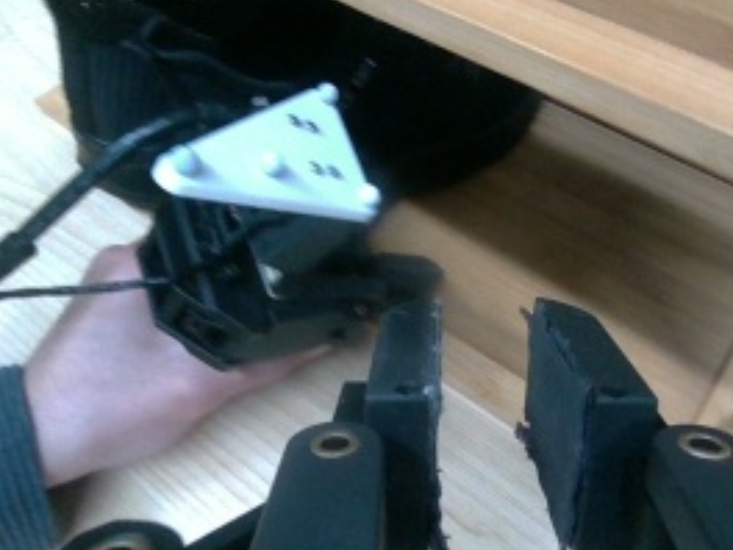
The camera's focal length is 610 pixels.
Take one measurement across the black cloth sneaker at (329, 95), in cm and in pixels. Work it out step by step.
True size ~ 25.7 cm
Edges: (62, 59), (529, 122)
Apparent size = sqrt((529 - 62)**2 + (122 - 59)**2) = 471 px
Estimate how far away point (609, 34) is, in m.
0.134
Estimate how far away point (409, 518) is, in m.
0.080
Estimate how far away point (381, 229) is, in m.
0.350
